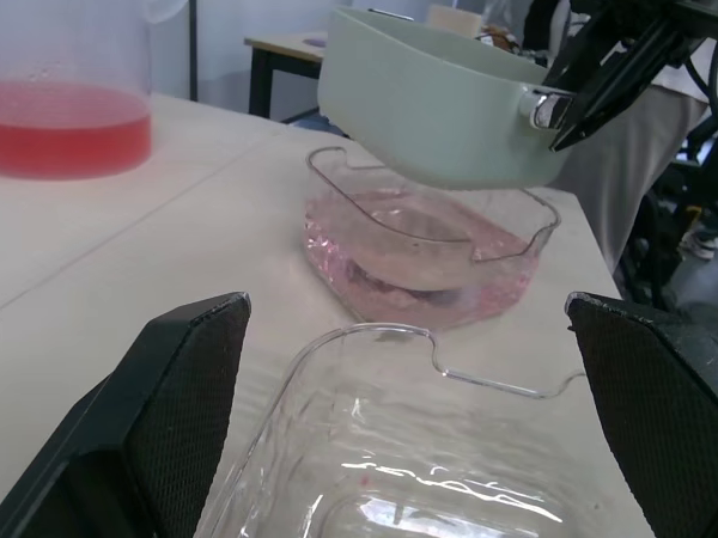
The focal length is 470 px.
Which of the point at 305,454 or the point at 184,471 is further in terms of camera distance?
the point at 305,454

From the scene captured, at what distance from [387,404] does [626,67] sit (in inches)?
8.43

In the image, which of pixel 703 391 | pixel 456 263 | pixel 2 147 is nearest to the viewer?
pixel 703 391

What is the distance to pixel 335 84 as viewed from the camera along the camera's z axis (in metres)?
0.317

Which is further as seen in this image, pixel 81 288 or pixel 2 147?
pixel 2 147

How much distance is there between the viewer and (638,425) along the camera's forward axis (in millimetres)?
74

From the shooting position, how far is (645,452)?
0.072 meters

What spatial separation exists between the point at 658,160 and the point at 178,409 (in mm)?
1126

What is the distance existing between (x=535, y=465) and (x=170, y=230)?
0.301 meters

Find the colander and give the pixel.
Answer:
[427,116]

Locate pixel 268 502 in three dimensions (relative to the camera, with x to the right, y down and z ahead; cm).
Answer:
(-3.7, 9.6, 19.3)

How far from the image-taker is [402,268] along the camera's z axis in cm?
27.3

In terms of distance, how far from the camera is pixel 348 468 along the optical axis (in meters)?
0.215

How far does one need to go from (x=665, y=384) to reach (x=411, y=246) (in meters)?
0.197

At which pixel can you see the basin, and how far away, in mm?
(419, 254), 266 mm

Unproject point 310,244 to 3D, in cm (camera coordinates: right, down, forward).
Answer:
(-3.5, -1.8, 34.3)

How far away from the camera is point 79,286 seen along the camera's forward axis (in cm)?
29.5

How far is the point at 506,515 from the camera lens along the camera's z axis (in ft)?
0.684

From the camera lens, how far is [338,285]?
1.032 ft
